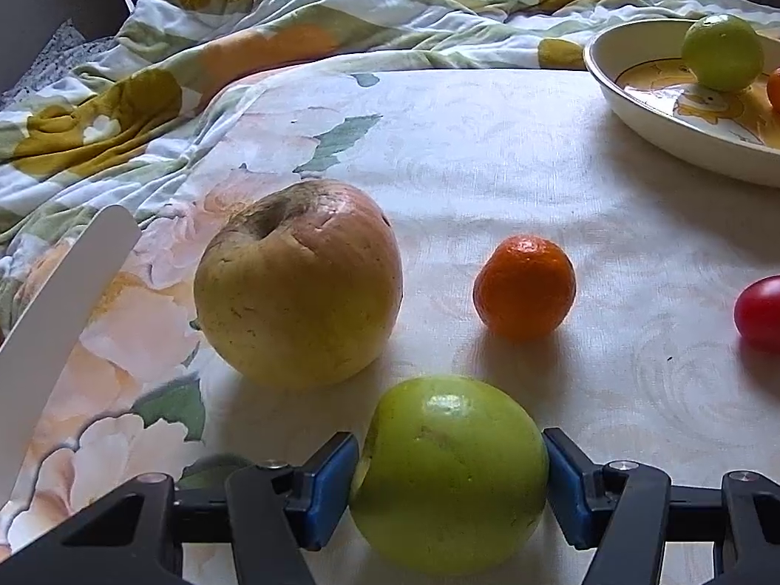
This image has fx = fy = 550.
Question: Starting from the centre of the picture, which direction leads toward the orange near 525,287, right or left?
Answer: right

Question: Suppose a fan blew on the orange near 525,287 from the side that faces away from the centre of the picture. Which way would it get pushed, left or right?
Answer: left

